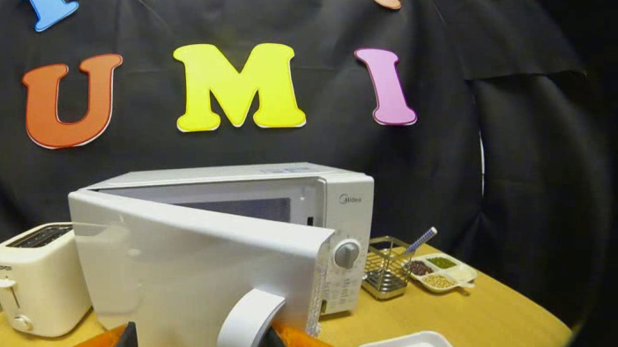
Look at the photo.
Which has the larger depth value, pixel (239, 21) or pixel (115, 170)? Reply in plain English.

Pixel (239, 21) is deeper.

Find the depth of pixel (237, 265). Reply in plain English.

It's roughly 134 mm from the lens.

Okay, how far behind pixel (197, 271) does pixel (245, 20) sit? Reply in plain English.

By about 551 mm.

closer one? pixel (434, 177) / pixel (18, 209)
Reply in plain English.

Pixel (18, 209), it seems.

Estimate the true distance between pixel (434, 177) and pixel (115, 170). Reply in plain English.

Close to 946 mm.

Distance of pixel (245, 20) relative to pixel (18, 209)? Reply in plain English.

869 mm or so.

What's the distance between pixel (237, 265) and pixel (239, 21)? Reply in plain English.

Looks like 793 mm.

